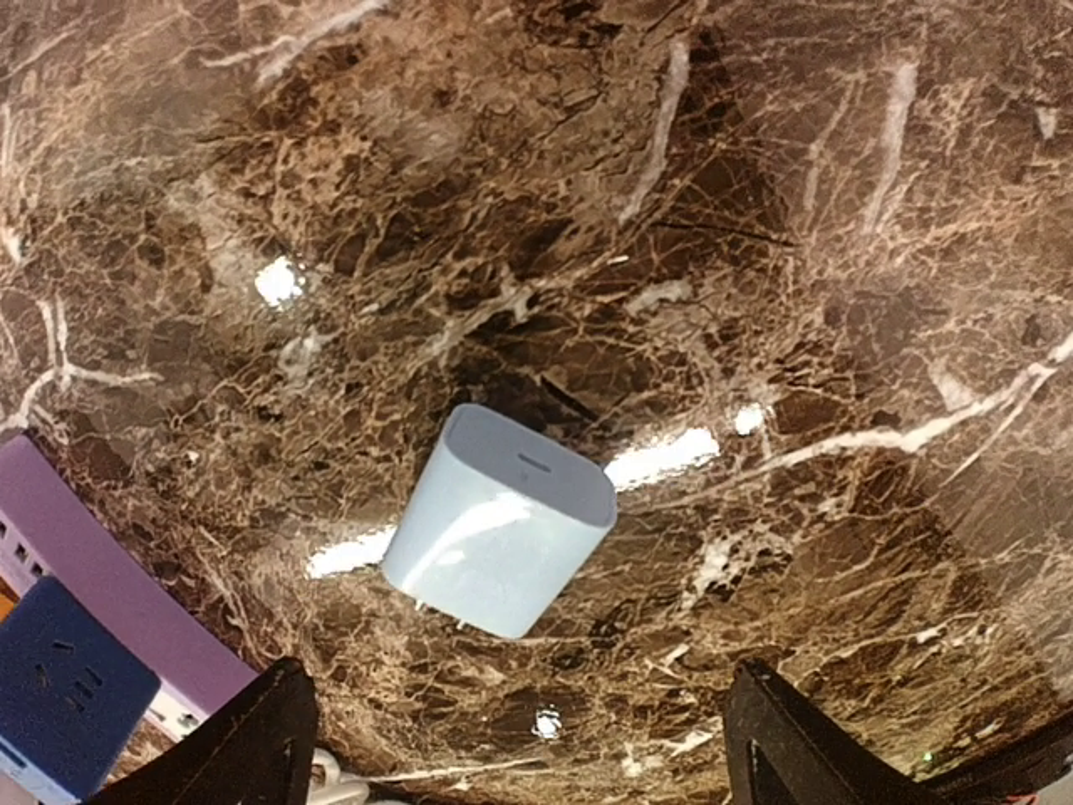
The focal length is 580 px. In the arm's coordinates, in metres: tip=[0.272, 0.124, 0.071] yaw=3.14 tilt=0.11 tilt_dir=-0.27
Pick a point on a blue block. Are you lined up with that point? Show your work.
Blue block: at (76, 691)
Going straight down, the gripper lands at: (539, 577)
Gap right in the picture ~ -0.149 m
Gap up in the picture ~ -0.054 m
Picture right, in the arm's axes = (cos(yaw), sin(yaw)) = (cos(3.14), sin(3.14)) = (-1.000, 0.002)
Picture up, in the arm's axes = (-sin(yaw), cos(yaw)) = (-0.002, -1.000)
Move = gap right * picture right + gap up * picture up = -0.149 * (-1.000, 0.002) + (-0.054) * (-0.002, -1.000) = (0.149, 0.054) m
New position = tip + move = (0.272, 0.124) + (0.149, 0.054) = (0.421, 0.178) m
Distance to move = sqrt(0.149**2 + 0.054**2) = 0.158 m
Lined up (within 0.02 m)? 0.158 >= 0.02, so no
